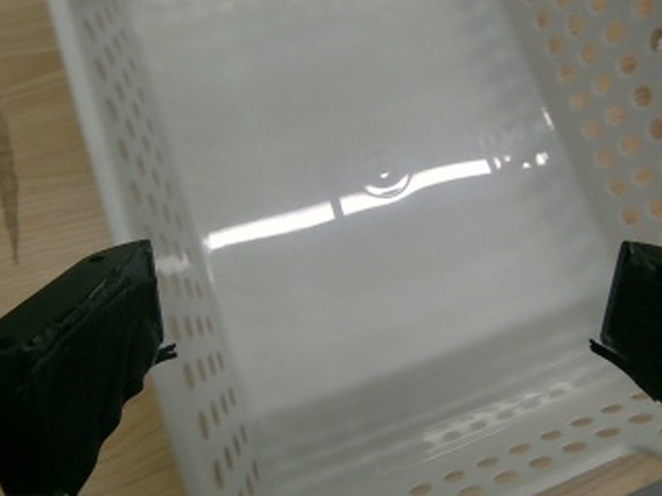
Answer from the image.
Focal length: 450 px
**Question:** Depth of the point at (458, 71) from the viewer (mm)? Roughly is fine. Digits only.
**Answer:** 233

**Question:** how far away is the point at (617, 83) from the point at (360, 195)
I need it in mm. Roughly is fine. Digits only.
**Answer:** 125

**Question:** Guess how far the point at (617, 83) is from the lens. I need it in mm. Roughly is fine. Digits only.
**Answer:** 198

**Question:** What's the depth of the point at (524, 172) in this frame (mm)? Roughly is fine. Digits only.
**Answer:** 227

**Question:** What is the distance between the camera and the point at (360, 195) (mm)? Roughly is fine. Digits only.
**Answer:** 218

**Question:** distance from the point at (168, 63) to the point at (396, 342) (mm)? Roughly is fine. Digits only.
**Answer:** 175

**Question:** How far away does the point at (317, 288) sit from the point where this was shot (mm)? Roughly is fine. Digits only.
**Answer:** 210

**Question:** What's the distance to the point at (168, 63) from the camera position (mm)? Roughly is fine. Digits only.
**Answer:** 222

